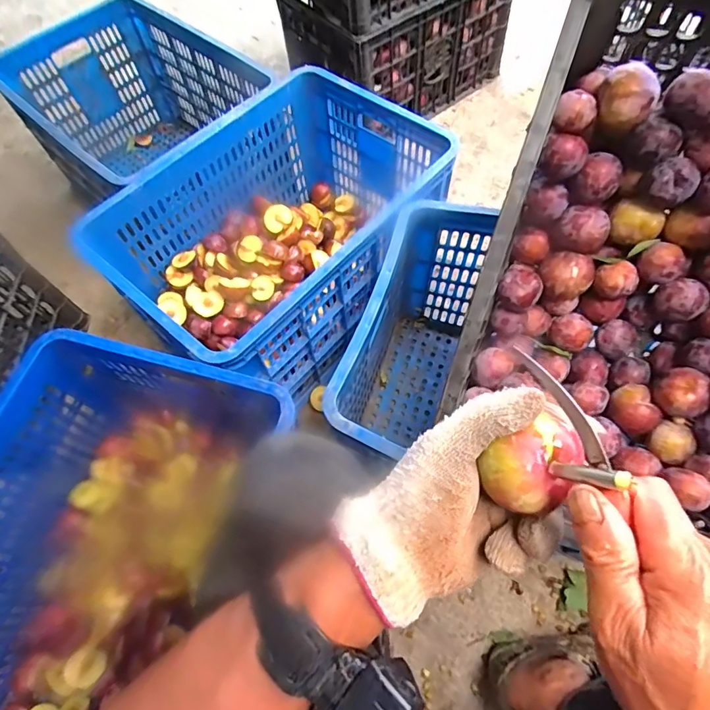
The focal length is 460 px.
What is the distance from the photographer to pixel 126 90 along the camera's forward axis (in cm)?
120.8

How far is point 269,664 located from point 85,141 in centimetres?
133.5

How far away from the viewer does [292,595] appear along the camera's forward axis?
10.49 inches

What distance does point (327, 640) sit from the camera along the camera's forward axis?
0.839 feet

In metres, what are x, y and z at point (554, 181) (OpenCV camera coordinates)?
(0.232, -0.201, 0.533)

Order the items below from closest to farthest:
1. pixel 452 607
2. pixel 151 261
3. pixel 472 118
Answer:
pixel 452 607, pixel 151 261, pixel 472 118

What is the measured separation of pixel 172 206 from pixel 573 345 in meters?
0.696

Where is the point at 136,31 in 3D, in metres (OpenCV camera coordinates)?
(-0.546, -0.806, 1.148)

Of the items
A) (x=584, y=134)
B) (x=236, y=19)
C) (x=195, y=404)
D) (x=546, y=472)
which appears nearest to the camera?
(x=546, y=472)

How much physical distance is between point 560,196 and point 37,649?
38.14 inches

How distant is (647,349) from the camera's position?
2.056 feet

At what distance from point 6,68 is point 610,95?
1188mm

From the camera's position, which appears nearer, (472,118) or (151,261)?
(151,261)

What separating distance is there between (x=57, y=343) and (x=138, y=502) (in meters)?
0.315

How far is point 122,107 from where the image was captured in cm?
122.4

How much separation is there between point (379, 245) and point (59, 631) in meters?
0.774

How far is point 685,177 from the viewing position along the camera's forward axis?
1.608 ft

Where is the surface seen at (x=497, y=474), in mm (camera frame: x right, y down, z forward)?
(80, 67, 257)

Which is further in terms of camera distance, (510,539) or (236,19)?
(236,19)

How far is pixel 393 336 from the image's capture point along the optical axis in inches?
35.58

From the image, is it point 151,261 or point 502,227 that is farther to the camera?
point 151,261

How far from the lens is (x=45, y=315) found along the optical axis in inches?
36.32

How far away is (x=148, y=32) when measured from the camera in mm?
1172
